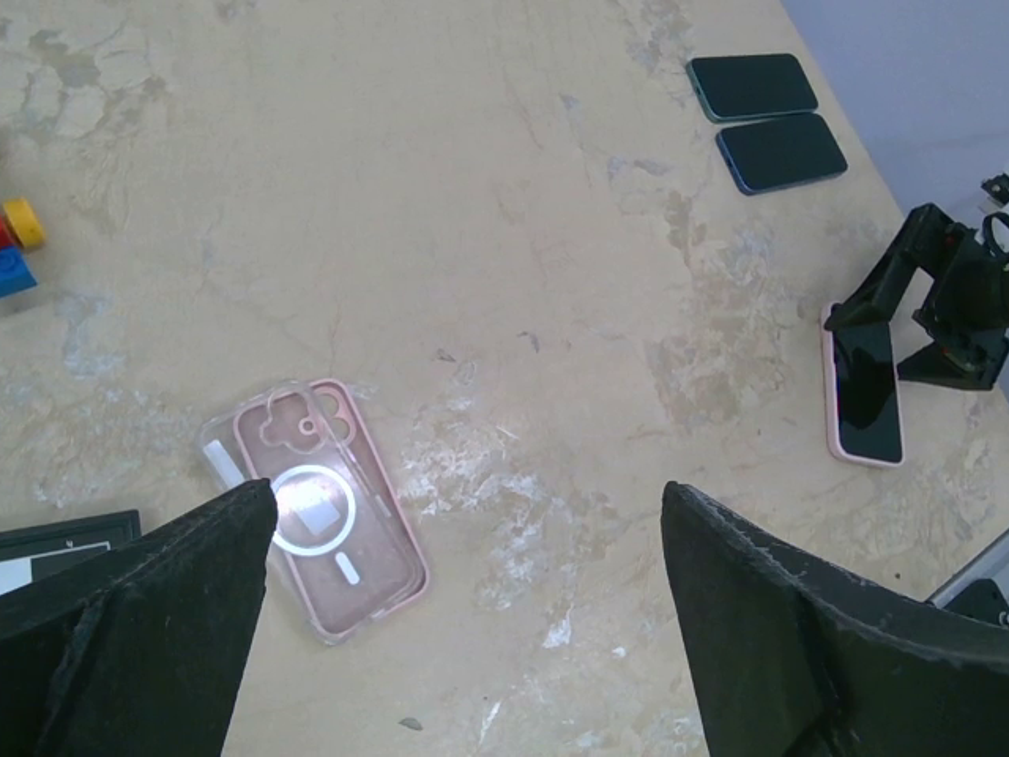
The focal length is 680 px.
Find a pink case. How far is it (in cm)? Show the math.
Position in the image: (347, 555)
Edge pixels: (261, 394), (387, 613)
Span in the image = √((387 - 261)² + (613 - 394)²) = 253 px
True span ≈ 15.6 cm
Depth = focal length × true span / span in the image = 680 × 15.6 / 253 = 41.9 cm
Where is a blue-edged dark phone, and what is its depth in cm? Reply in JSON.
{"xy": [746, 85], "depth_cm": 67.3}
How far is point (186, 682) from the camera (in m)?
0.105
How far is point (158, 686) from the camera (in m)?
0.096
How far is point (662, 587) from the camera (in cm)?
49.1
